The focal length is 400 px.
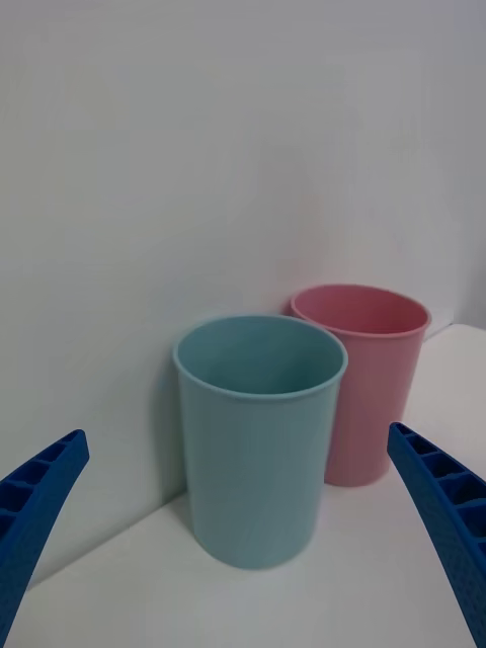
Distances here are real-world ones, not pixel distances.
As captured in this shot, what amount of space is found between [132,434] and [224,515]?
129 mm

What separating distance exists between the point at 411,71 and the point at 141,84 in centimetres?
40.9

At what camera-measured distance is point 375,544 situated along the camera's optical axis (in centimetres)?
43.9

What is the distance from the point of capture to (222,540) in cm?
40.4

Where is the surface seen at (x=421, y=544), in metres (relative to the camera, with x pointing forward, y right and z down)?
(0.440, 0.201, 0.244)

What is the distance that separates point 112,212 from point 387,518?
452 mm

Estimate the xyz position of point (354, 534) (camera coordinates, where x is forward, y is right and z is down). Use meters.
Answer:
(0.451, 0.129, 0.238)

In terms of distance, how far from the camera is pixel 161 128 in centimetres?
34.3

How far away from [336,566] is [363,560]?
0.031 meters

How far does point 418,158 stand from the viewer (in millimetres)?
620

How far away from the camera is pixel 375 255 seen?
24.83 inches

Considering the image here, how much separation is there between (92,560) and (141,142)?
1.380ft

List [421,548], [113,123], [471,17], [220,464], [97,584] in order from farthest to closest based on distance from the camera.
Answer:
[471,17], [421,548], [97,584], [220,464], [113,123]

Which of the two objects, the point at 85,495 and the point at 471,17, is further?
the point at 471,17

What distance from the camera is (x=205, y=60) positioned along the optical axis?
13.72 inches

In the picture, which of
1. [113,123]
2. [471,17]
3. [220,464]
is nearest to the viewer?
[113,123]

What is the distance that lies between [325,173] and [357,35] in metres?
0.153

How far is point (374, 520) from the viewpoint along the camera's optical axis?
46.6cm

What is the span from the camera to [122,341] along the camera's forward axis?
386 millimetres

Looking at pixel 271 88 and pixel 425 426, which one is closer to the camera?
pixel 271 88

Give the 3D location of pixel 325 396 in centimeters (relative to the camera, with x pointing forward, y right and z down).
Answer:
(33.6, 7.1, 5.9)

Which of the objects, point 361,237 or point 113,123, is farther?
point 361,237

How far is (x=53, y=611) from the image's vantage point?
374 millimetres
